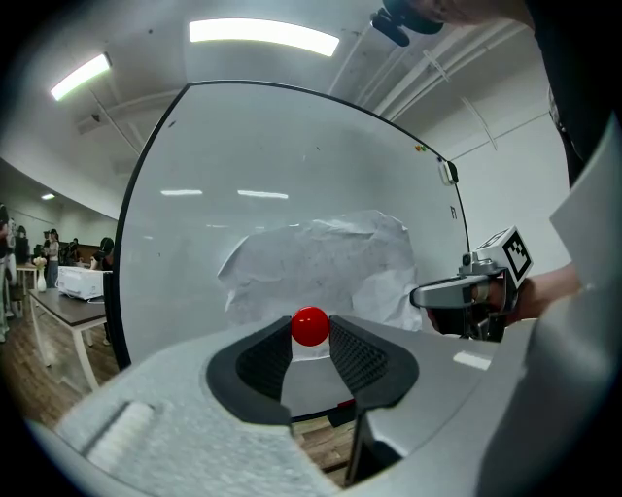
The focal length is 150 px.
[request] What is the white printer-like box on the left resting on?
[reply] A table
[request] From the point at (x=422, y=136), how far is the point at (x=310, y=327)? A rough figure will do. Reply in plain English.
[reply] roughly 2.11 m
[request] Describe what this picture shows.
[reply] A gripper's black fingers are around a round red object in front of a whiteboard with a crumpled white sheet, while a person's hand holds another gripper device on the right.
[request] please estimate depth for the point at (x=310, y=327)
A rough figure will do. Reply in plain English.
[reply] Looks like 0.10 m.
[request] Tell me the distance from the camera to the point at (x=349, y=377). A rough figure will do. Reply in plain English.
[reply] About 0.07 m.
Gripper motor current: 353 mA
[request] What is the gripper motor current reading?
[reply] The gripper motor current is 353 mA.
